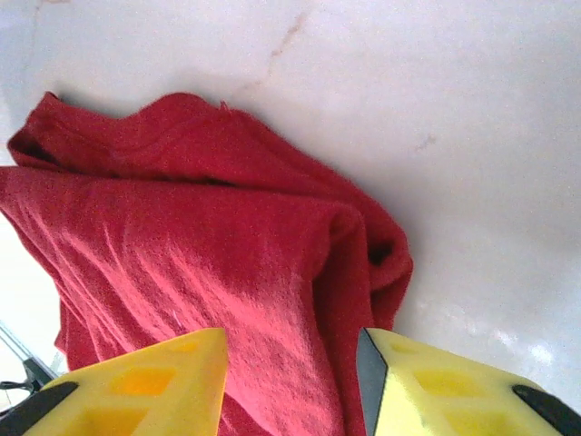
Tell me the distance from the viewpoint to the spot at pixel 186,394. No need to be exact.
6 cm.
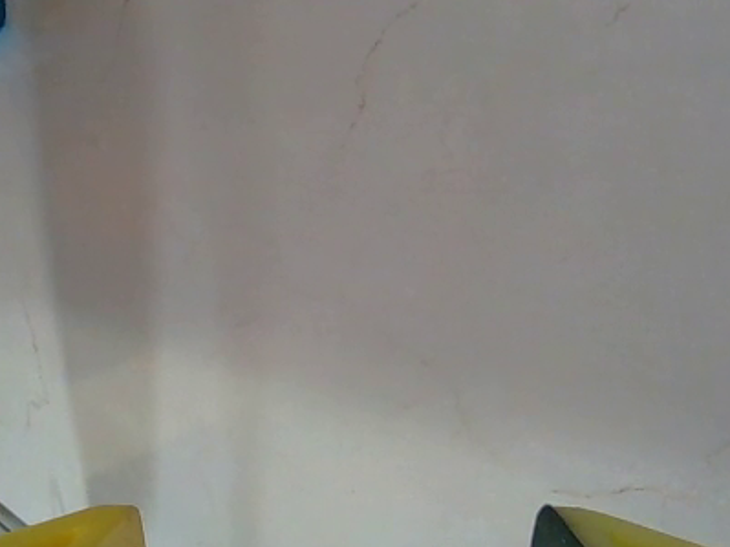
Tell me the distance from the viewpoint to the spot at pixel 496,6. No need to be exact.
21 cm.
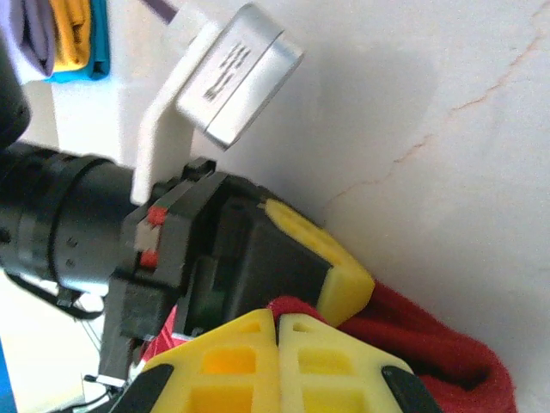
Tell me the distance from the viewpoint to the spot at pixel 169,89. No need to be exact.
11 cm.
